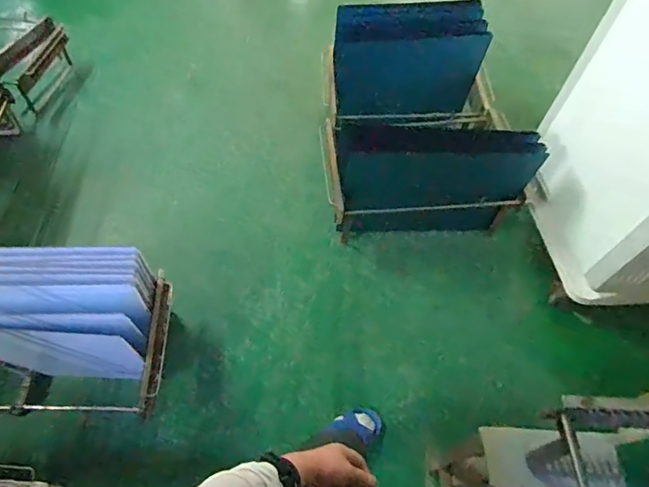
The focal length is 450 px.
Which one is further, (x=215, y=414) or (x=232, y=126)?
(x=232, y=126)

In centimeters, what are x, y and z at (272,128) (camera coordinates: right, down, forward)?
(-27.2, -57.8, 226.9)

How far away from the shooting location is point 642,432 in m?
0.84

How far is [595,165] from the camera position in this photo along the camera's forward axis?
155.4 cm

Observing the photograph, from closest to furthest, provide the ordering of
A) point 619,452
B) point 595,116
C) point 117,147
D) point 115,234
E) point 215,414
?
point 619,452 < point 215,414 < point 595,116 < point 115,234 < point 117,147

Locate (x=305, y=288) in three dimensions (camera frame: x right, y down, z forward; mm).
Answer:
(-79, 165, 1686)

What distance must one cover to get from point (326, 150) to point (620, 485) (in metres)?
1.23

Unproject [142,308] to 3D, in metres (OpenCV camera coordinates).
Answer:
(-0.510, 0.180, 1.196)

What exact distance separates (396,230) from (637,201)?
27.98 inches

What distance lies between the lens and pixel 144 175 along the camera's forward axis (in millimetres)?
2027

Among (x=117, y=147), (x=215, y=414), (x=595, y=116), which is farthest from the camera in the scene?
(x=117, y=147)

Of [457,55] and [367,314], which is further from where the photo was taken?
[457,55]

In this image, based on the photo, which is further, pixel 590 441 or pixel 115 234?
pixel 115 234

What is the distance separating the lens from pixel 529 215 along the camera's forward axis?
1.77m

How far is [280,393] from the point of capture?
1.44m

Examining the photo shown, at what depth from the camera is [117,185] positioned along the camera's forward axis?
1.94m

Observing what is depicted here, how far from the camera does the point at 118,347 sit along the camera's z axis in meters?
1.44

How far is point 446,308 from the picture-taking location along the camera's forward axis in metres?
1.68

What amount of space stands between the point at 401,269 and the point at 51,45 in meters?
2.08

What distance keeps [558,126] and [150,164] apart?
1669mm

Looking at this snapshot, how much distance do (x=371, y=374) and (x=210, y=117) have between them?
1.57 meters

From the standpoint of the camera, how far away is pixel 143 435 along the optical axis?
4.398ft

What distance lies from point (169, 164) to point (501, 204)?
1442mm
